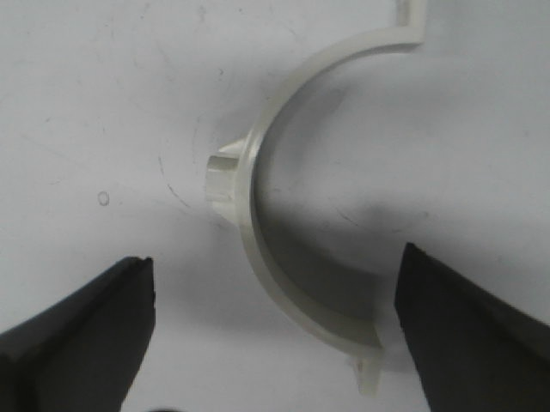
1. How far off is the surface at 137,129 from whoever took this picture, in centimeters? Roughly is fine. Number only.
17
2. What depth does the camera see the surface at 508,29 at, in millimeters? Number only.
165
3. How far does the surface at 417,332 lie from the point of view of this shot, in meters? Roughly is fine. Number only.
0.11
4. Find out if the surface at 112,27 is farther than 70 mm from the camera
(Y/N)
Y
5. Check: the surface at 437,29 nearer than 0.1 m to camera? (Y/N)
N
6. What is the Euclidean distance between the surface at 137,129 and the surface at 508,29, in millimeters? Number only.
152
